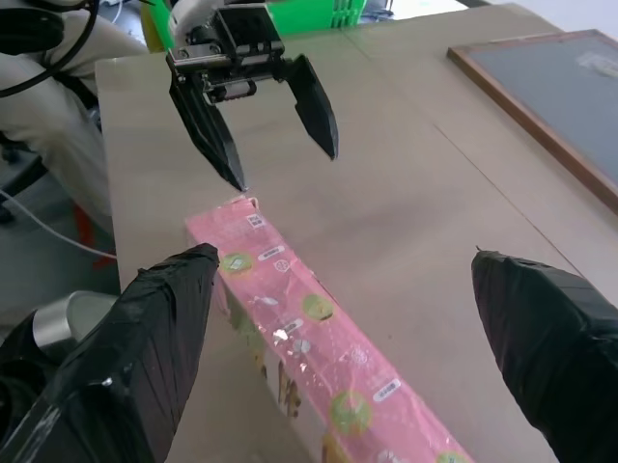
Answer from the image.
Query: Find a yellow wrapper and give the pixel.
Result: Not in this picture.
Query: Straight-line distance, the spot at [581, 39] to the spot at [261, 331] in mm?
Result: Approx. 722 mm.
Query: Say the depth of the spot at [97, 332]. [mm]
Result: Approx. 62 mm.
